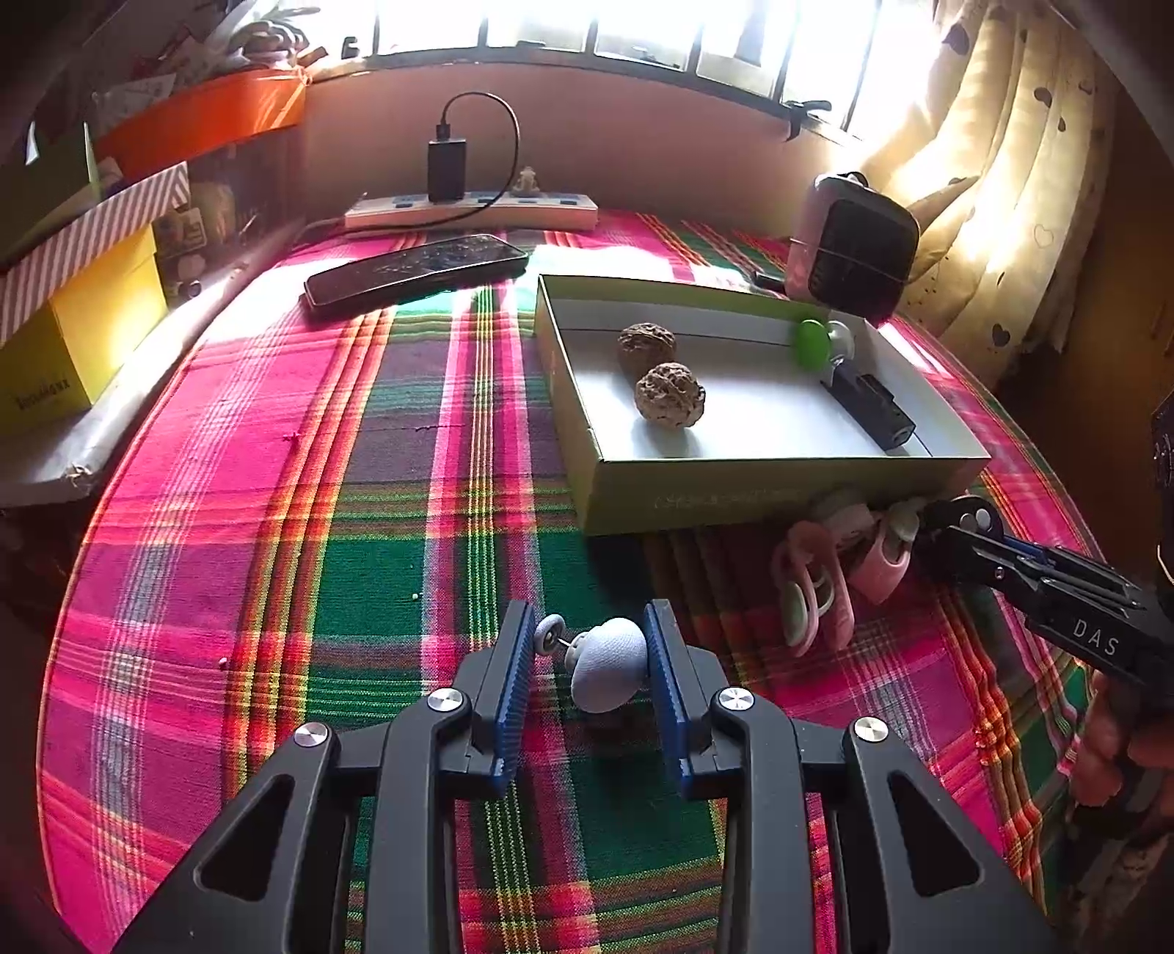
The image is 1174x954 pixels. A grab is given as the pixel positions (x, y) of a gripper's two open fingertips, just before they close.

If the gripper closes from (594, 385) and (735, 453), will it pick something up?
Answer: Yes

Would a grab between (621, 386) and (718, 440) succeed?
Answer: Yes

